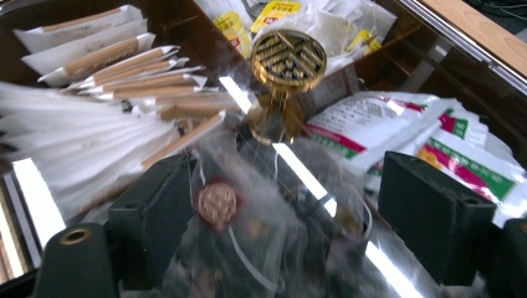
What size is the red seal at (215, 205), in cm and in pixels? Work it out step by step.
Physical span: about 1.7 cm
Opposite edges: (204, 220), (231, 188)
Span in the image = sqrt((231 - 204)^2 + (220 - 188)^2) = 42 px
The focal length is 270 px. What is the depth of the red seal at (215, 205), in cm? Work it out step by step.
Distance = focal length * physical span / span in the image = 270 * 1.7 / 42 = 10.9 cm
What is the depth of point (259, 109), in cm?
13.9
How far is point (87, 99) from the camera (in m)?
0.14
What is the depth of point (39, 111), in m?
0.13
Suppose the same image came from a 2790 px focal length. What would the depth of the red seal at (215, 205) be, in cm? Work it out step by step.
Distance = focal length * physical span / span in the image = 2790 * 1.7 / 42 = 112.9 cm
